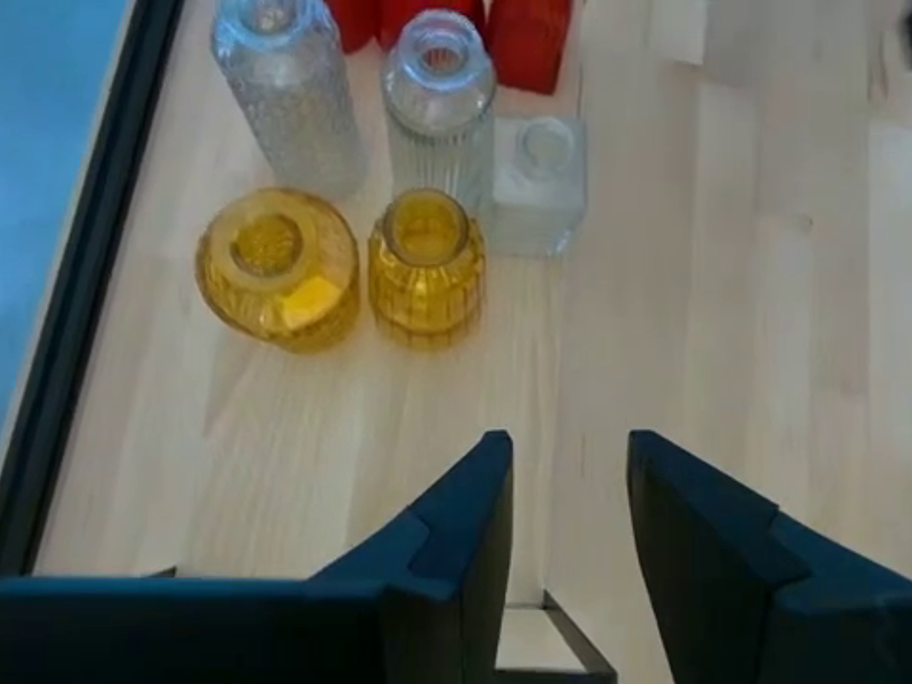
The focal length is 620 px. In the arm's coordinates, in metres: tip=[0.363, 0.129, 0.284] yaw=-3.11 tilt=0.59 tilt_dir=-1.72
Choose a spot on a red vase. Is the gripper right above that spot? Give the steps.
Red vase: at (532, 67)
Going straight down, the gripper lands at: (475, 482)
Gap right in the picture: about 0.031 m
Gap up in the picture: about 0.254 m
Picture right, in the arm's axes = (cos(yaw), sin(yaw)) = (cos(-3.11), sin(-3.11)) = (-1.000, -0.032)
Picture up, in the arm's axes = (-sin(yaw), cos(yaw)) = (0.032, -1.000)
Move = gap right * picture right + gap up * picture up = 0.031 * (-1.000, -0.032) + 0.254 * (0.032, -1.000) = (-0.023, -0.255) m
New position = tip + move = (0.363, 0.129) + (-0.023, -0.255) = (0.340, -0.126) m
Distance to move = sqrt((-0.023)^2 + (-0.255)^2) = 0.256 m
Lined up (within 0.02 m)? 0.256 >= 0.02, so no
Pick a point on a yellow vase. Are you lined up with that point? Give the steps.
Yellow vase: at (274, 246)
Going straight down, the gripper lands at: (475, 482)
Gap right in the picture: about -0.094 m
Gap up in the picture: about 0.096 m
Picture right, in the arm's axes = (cos(yaw), sin(yaw)) = (cos(-3.11), sin(-3.11)) = (-1.000, -0.032)
Picture up, in the arm's axes = (-sin(yaw), cos(yaw)) = (0.032, -1.000)
Move = gap right * picture right + gap up * picture up = -0.094 * (-1.000, -0.032) + 0.096 * (0.032, -1.000) = (0.097, -0.093) m
New position = tip + move = (0.363, 0.129) + (0.097, -0.093) = (0.460, 0.036) m
Distance to move = sqrt(0.097^2 + (-0.093)^2) = 0.134 m
Lined up (within 0.02 m)? 0.134 >= 0.02, so no
